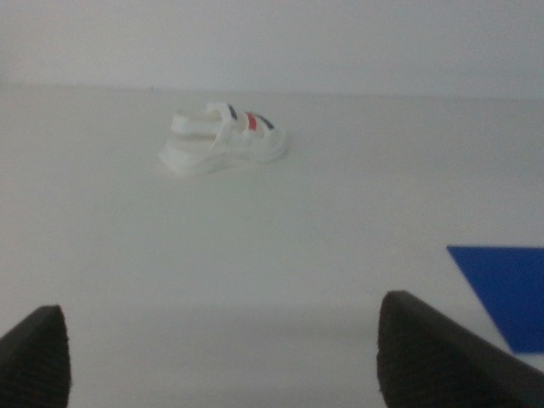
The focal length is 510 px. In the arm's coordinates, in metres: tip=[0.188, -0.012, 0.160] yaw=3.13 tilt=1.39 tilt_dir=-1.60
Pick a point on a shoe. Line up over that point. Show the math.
Shoe: pixel (224, 141)
Where the gripper would land: below the picture
Offset right in the picture ≈ 0.018 m
Offset up in the picture ≈ 0.336 m
Picture right, in the arm's axes = (cos(yaw), sin(yaw)) = (cos(3.13), sin(3.13)) = (-1.000, 0.012)
Picture up, in the arm's axes = (-sin(yaw), cos(yaw)) = (-0.012, -1.000)
Move = offset right × picture right + offset up × picture up = 0.018 × (-1.000, 0.012) + 0.336 × (-0.012, -1.000) = (-0.022, -0.336) m
Target = tip + move = (0.188, -0.012) + (-0.022, -0.336) = (0.166, -0.348) m
Distance to move = √((-0.022)² + (-0.336)²) = 0.337 m
Lined up already (within 0.02 m)? 0.337 ≥ 0.02, so no
